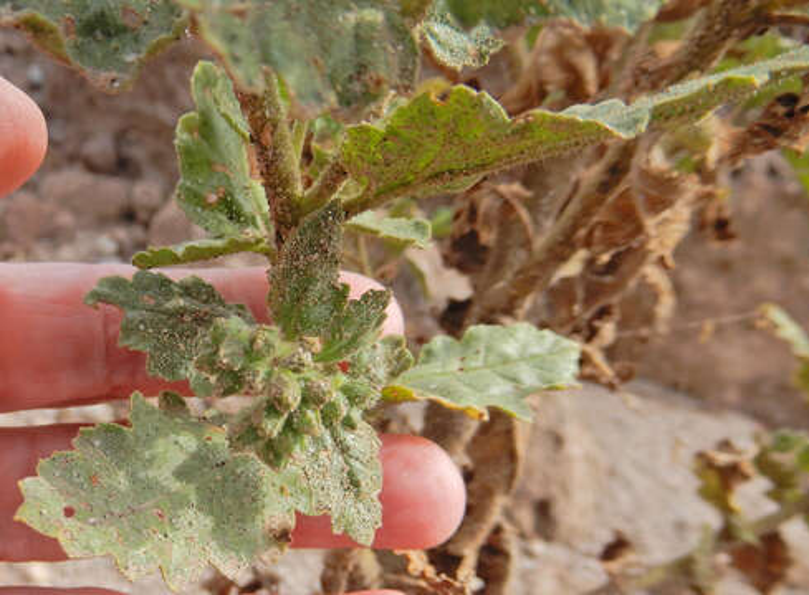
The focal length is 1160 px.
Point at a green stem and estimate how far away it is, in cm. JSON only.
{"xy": [275, 151], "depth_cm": 15.6}
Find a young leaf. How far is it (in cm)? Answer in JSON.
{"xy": [215, 177], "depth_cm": 17.2}
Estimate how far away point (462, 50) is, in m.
0.149
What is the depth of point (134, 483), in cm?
15.9
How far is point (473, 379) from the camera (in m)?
0.185
